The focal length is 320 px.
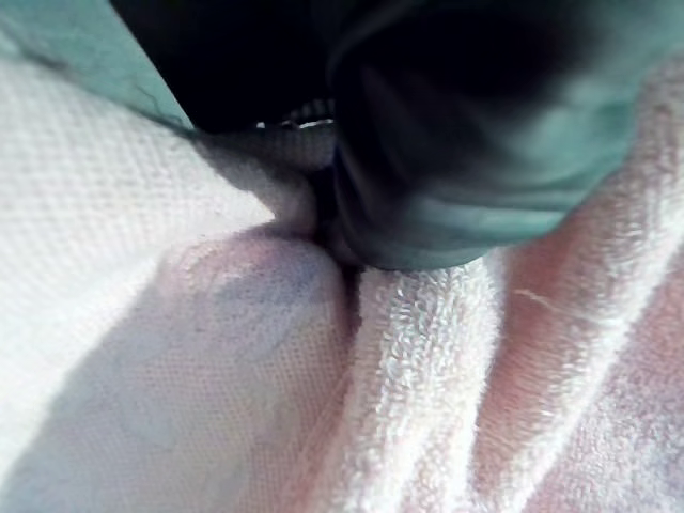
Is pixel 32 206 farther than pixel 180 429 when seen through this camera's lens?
No

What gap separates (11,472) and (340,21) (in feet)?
0.448

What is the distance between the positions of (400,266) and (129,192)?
0.059m

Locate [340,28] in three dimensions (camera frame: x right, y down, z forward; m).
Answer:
(-0.002, -0.043, 0.058)

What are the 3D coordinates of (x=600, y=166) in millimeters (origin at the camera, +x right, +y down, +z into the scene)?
(46, -19, 60)

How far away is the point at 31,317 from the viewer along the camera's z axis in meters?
0.070

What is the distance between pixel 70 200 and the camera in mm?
64

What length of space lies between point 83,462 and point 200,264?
0.234 ft

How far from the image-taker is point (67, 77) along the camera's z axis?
6.2 cm

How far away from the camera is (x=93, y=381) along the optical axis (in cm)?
8.2

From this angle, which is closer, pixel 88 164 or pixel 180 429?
pixel 88 164

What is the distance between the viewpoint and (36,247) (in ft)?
0.208

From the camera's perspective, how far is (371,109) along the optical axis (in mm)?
62

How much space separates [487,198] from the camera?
6.2cm

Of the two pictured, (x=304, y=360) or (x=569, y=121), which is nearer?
(x=569, y=121)

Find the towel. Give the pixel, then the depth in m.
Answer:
(215, 353), 0.077 m

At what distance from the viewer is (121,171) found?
68mm
